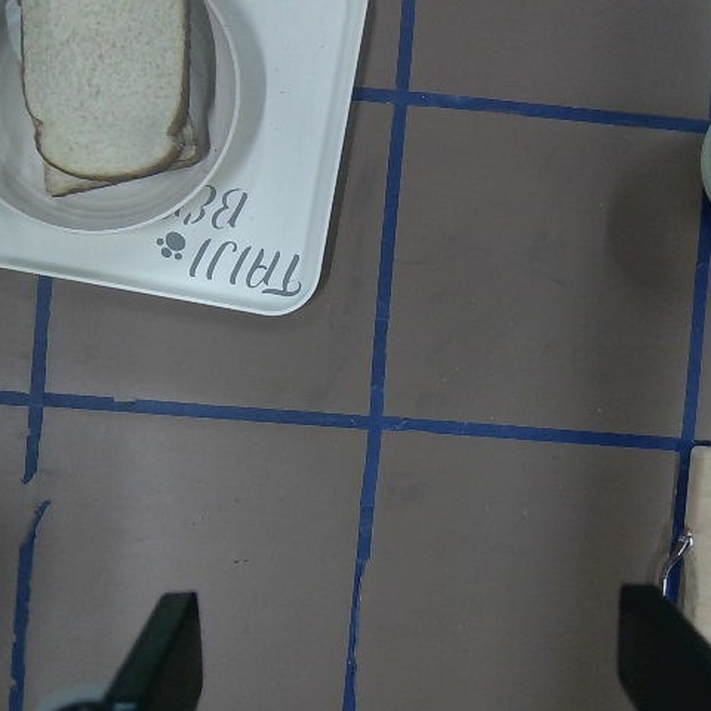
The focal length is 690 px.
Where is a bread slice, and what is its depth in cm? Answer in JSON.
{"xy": [105, 62], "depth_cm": 44.5}
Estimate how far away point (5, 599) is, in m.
0.493
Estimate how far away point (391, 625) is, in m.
0.511
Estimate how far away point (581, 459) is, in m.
0.513
